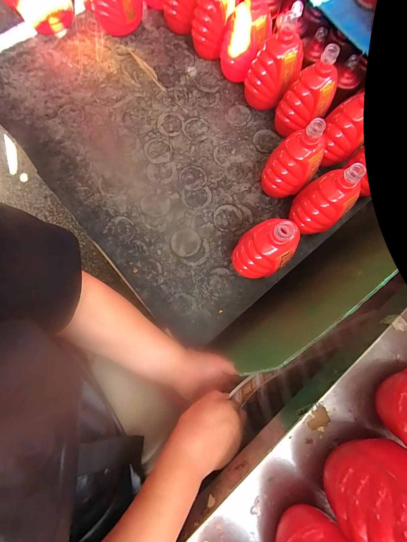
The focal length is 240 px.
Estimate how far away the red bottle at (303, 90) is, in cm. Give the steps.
Edges: (339, 48), (275, 131)
Actual span ≈ 21.9 cm
Span in pixels = √((339 − 275)² + (131 − 48)²) = 105 px
Distance = focal length × actual span / span in pixels = 240 × 21.9 / 105 = 50.1 cm
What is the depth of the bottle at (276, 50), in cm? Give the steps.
Edges: (302, 6), (244, 94)
Actual span ≈ 23.1 cm
Span in pixels = √((302 − 244)² + (94 − 6)²) = 105 px
Distance = focal length × actual span / span in pixels = 240 × 23.1 / 105 = 52.8 cm
